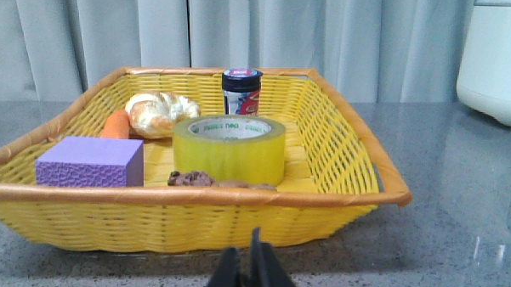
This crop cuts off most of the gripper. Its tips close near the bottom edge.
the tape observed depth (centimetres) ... 36.1
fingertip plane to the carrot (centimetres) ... 34.7
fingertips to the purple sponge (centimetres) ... 20.4
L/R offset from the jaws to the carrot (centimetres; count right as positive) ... -14.0
